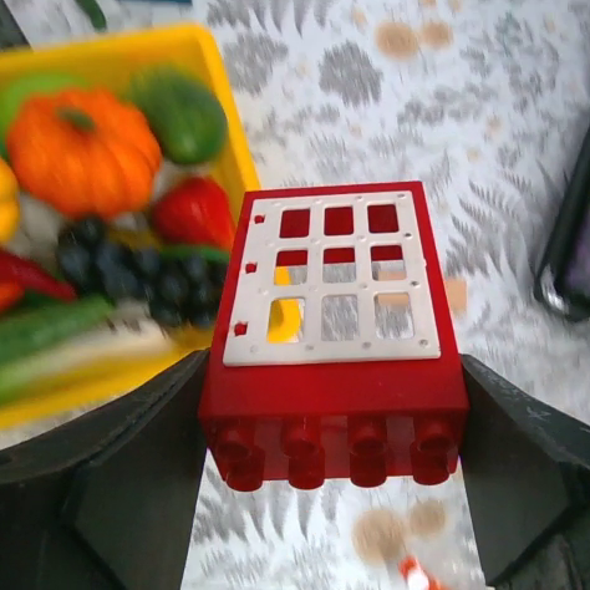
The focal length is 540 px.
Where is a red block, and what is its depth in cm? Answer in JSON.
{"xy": [321, 408], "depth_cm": 12.2}
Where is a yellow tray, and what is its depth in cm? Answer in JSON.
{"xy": [102, 60], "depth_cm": 38.0}
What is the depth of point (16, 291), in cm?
31.6
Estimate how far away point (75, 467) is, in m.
0.071
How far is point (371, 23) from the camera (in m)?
0.491
